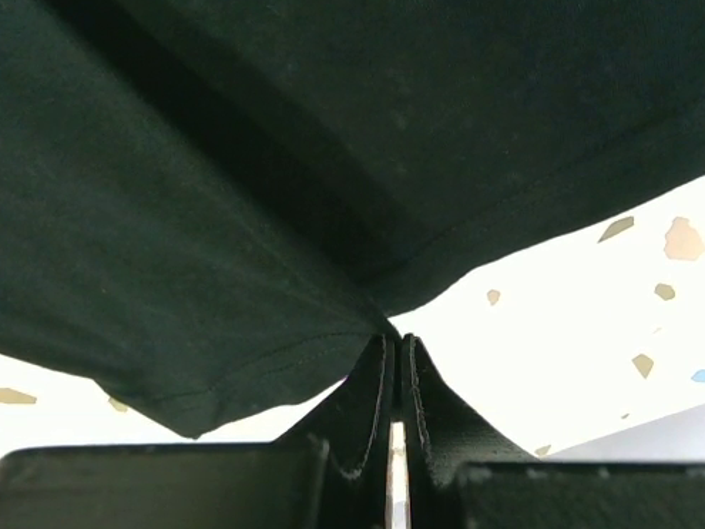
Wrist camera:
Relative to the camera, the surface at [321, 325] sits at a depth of 7.4 inches.
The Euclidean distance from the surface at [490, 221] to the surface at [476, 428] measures 3.4 inches.
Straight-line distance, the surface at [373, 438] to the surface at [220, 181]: 3.7 inches.
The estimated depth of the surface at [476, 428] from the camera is 3.3 inches.
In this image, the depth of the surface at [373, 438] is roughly 3.1 inches.
